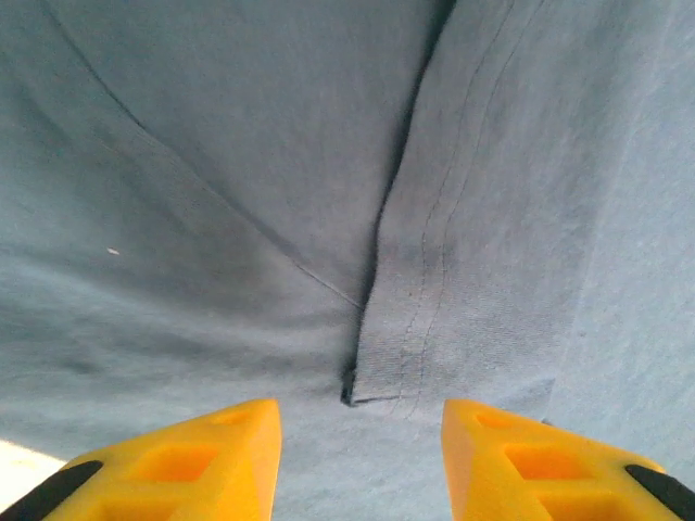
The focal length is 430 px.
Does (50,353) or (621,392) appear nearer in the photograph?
(50,353)

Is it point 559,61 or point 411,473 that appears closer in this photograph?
point 559,61

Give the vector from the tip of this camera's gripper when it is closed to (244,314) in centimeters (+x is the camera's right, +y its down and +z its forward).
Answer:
(-3.1, -2.0, 2.4)

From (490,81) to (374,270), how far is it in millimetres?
60

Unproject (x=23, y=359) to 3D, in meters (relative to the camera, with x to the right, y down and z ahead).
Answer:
(-0.079, 0.024, 0.101)

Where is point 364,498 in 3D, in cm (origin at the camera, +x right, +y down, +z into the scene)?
(0.5, 10.0, 17.8)

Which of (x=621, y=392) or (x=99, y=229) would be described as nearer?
(x=99, y=229)

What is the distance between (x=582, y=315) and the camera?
6.78 inches

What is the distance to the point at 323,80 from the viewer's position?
0.096m

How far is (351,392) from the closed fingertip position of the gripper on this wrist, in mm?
49

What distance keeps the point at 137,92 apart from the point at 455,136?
7.7 cm

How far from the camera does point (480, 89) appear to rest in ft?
0.362

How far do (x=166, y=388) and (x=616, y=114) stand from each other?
0.513 feet

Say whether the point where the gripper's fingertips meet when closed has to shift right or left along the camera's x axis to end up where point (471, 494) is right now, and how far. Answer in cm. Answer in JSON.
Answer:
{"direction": "right", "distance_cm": 1.8}

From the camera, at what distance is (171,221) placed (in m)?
0.099

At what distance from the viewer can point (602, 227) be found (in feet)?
0.497

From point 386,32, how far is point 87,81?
0.063 meters

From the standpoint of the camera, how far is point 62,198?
0.088 m

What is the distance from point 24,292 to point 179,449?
0.185 feet

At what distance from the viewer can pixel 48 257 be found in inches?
3.66

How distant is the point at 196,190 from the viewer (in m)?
0.097

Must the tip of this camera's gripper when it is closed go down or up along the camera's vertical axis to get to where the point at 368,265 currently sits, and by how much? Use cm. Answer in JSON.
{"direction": "up", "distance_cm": 3.4}

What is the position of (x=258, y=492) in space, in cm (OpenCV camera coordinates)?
(-1.7, 4.1, 7.5)

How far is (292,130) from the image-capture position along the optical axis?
9.9 centimetres

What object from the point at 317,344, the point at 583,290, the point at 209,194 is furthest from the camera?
the point at 583,290

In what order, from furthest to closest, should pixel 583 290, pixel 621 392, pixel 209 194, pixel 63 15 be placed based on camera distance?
pixel 621 392
pixel 583 290
pixel 209 194
pixel 63 15
